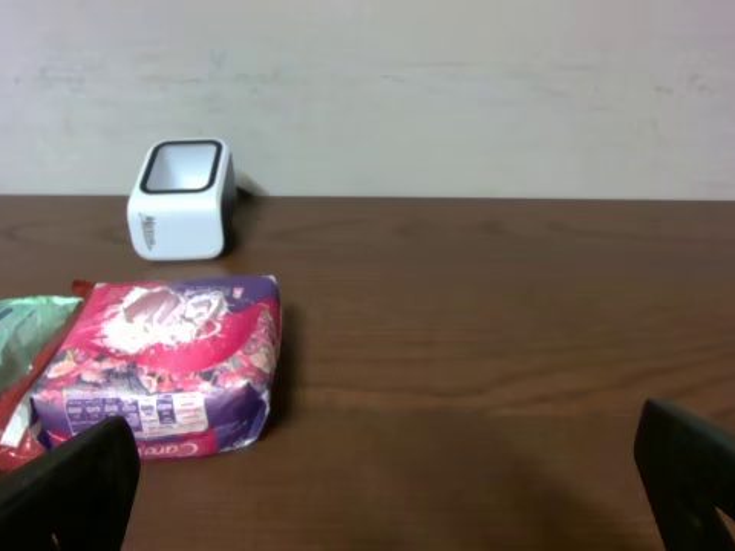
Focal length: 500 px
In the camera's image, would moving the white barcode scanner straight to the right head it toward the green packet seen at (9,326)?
no
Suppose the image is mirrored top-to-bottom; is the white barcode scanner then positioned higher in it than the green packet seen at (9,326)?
no
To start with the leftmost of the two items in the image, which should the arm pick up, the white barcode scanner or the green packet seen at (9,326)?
the green packet
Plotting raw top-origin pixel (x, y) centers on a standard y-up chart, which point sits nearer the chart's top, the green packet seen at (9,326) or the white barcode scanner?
the green packet
